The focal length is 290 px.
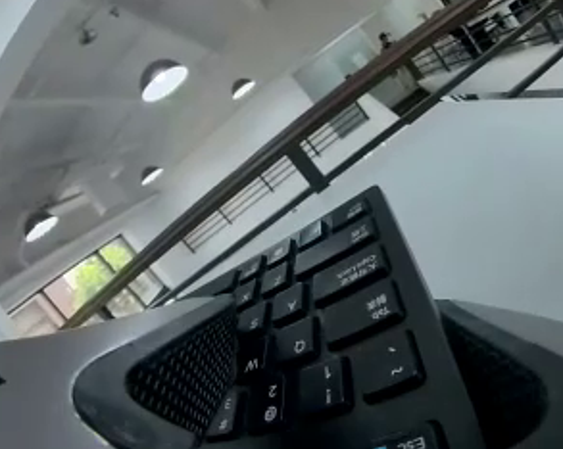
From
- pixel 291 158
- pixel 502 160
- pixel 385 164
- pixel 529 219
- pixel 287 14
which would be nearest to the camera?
pixel 529 219

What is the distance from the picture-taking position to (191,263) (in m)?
7.25

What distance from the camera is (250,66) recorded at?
596.4 cm

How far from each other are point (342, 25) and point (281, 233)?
249.53 inches

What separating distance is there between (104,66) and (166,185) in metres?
3.62

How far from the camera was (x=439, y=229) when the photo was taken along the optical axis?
1.066 feet

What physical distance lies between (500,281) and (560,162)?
0.536ft

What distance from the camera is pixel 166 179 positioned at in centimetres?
699.7

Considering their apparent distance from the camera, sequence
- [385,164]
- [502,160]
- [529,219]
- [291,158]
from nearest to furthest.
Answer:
[529,219]
[502,160]
[385,164]
[291,158]

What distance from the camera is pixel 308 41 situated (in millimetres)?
5557

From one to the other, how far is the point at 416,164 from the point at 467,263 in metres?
0.33

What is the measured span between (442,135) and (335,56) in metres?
6.48

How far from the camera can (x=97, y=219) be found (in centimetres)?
475.0

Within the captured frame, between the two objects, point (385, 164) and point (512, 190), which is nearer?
point (512, 190)

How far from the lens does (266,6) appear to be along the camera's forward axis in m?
5.20

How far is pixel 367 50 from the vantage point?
18.267 ft

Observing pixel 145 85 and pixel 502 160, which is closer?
pixel 502 160

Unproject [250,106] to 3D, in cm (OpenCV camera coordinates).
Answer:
(-79.1, -278.0, 656.2)

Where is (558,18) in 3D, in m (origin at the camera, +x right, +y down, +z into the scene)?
(2.820, -1.987, 1.658)

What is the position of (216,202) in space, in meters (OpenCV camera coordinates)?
(-0.235, -0.075, 1.049)

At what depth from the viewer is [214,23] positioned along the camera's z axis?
4665 mm

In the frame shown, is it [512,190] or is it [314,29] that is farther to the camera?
[314,29]

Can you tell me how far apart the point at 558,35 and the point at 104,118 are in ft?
21.52
